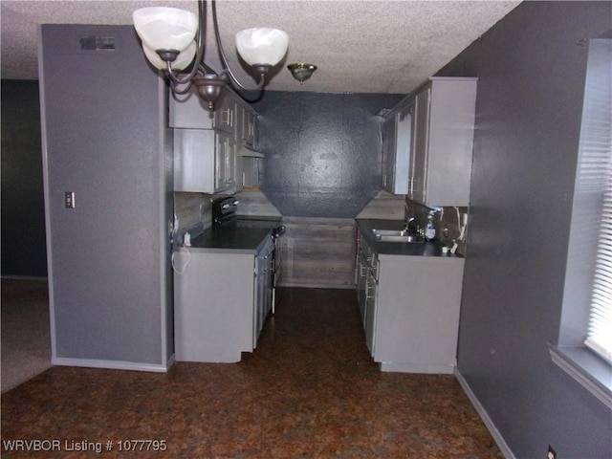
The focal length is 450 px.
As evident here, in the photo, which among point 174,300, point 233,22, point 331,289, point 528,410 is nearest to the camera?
point 528,410

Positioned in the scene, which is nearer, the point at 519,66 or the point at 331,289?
the point at 519,66

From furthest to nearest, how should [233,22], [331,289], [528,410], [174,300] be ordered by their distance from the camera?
[331,289] > [174,300] > [233,22] > [528,410]

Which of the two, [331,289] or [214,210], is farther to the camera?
[331,289]

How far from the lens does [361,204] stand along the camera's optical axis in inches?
231

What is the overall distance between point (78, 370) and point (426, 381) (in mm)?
2625

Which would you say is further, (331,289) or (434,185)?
(331,289)

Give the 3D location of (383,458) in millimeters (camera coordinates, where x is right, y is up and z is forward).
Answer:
(426, -1251, 2480)

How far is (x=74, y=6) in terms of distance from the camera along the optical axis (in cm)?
276

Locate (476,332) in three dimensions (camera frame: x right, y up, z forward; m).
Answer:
(1.16, -0.70, 3.08)

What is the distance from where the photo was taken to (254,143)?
5.45m

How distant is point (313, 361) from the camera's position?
3.72m

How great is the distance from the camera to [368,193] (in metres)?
5.84

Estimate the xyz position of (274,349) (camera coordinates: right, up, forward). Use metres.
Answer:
(-0.27, -1.05, 3.96)

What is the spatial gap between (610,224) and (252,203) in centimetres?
454

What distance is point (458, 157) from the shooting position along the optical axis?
3289mm

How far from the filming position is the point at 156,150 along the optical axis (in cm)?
325

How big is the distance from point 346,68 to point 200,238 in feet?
6.76

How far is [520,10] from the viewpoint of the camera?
8.20 ft

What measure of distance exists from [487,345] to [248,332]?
177cm

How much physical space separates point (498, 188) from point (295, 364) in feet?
6.71

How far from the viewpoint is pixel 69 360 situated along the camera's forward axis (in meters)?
3.48

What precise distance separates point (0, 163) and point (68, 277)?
344cm
